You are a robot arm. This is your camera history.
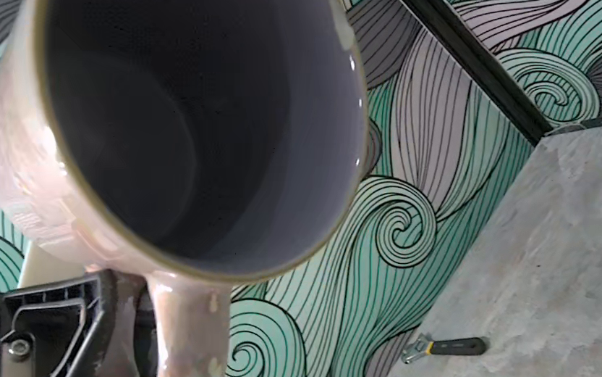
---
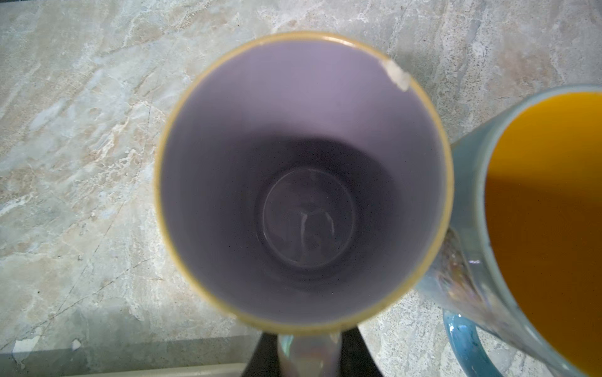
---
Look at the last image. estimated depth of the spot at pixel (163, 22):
8.4in
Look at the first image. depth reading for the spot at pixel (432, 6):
29.5in
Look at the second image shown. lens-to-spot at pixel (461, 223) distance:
2.6in
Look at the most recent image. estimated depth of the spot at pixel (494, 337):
6.3in
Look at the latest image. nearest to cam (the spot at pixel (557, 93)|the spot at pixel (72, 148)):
The spot at pixel (557, 93)
